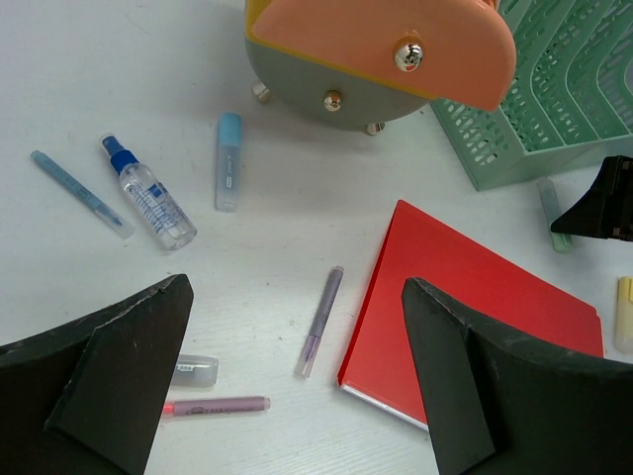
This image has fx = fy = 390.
Operator: If you guide a person sharing the camera's view toward the red folder by clock directions, with 12 straight ahead, is it closer to 3 o'clock or 9 o'clock?
Robot: 3 o'clock
Operator: Were both items moved onto the same ray from the camera without changing their distances, which would be the occluded one, the red folder or the shiny metal knob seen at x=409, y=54?
Robot: The red folder
Operator: If the red folder were slid sideways to the farther side edge of the photo, which edge would it reach, right or left?
Robot: Left
